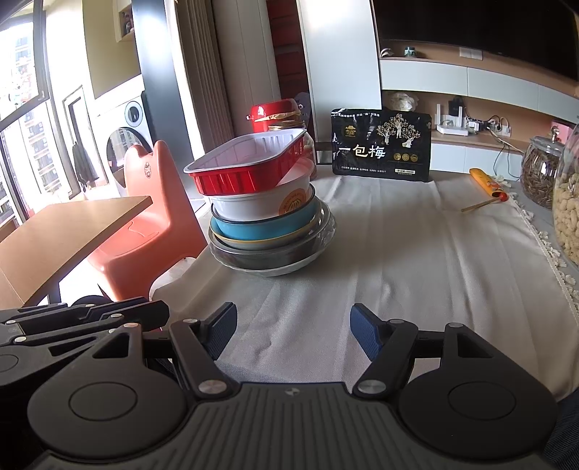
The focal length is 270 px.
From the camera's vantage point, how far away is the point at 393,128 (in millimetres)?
549

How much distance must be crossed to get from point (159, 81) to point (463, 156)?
6.608 feet

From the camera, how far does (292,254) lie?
0.339 m

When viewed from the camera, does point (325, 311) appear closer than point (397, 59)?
Yes

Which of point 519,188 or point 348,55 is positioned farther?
point 348,55

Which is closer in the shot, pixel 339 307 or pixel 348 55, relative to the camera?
pixel 339 307

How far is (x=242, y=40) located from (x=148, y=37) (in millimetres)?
611

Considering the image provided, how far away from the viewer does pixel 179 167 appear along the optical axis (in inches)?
64.49

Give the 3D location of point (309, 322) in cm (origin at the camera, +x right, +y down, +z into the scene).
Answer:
(1.9, 9.0, 29.9)

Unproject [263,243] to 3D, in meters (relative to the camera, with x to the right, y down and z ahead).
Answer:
(-0.034, 0.000, 0.324)

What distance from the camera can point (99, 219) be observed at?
1.205 ft

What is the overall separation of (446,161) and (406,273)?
1593 millimetres

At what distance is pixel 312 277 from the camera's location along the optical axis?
14.22 inches

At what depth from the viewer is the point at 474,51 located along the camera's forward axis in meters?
1.153

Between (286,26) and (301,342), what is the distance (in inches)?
79.94

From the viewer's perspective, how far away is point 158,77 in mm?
1275

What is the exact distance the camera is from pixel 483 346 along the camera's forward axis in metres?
0.064
